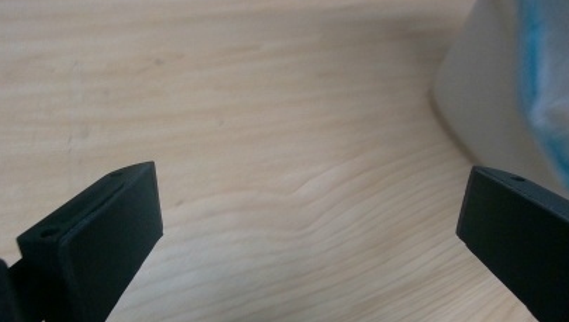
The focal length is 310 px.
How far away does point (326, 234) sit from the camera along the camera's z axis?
0.179 meters

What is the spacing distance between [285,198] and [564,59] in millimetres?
159

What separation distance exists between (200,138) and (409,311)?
0.165 metres

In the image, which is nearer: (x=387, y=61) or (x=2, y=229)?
(x=2, y=229)

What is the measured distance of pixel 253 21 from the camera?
32.0 cm

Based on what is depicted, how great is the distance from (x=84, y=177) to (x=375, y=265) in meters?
0.180

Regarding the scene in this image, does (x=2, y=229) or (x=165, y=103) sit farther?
(x=165, y=103)

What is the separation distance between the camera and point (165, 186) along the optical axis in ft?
0.610

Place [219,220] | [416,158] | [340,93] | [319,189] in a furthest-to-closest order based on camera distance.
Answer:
[340,93]
[416,158]
[319,189]
[219,220]

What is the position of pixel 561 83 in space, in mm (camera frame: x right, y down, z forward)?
(135, -38, 150)

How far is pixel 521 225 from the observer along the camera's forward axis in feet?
0.224

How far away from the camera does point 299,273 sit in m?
0.163

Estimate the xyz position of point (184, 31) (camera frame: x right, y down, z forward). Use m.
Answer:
(-0.096, -0.125, 0.294)

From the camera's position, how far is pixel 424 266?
17.3 cm

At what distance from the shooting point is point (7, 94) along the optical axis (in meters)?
0.217

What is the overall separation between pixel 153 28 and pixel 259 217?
0.223 metres

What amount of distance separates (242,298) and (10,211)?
137 mm

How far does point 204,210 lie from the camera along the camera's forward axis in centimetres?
17.9

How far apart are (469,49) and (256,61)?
167 millimetres

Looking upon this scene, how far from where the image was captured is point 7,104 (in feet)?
0.694

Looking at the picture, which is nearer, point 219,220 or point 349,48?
point 219,220

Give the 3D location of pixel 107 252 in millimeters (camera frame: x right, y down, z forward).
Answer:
(-37, 19, 63)

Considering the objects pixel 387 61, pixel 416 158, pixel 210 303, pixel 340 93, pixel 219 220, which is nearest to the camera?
pixel 210 303
